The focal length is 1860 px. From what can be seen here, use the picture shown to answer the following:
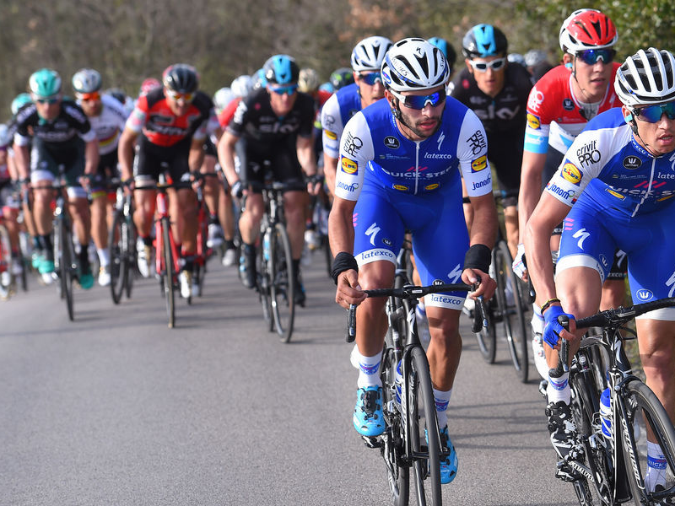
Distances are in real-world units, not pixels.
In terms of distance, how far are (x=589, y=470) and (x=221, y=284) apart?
55.3 feet

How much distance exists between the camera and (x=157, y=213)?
19919 mm

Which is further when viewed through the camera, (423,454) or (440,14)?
(440,14)

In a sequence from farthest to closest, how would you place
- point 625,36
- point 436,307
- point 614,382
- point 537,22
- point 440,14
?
point 440,14
point 537,22
point 625,36
point 436,307
point 614,382

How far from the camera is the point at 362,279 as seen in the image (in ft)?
30.3

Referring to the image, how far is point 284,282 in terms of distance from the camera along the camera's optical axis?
17.2 metres

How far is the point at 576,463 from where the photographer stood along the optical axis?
8.25 m

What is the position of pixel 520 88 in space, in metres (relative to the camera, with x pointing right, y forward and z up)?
(1.47, 14.93, 1.33)

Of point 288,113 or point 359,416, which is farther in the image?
point 288,113

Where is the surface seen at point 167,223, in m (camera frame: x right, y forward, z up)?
(-1.73, 18.88, 0.30)

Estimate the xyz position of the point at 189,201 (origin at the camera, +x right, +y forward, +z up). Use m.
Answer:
(-1.56, 19.65, 0.55)

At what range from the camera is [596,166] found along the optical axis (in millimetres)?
8165

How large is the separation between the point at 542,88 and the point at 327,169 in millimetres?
3551

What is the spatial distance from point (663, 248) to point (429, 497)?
1.85 meters

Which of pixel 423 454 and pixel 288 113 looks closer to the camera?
pixel 423 454

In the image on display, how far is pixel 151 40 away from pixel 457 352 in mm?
49905

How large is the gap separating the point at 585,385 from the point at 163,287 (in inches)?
513

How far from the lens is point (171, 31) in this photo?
193 ft

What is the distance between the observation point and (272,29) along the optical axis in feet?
191

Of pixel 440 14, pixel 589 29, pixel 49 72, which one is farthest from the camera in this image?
pixel 440 14

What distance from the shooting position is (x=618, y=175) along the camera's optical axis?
8296 millimetres

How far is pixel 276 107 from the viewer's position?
1804cm

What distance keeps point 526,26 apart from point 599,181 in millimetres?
19496
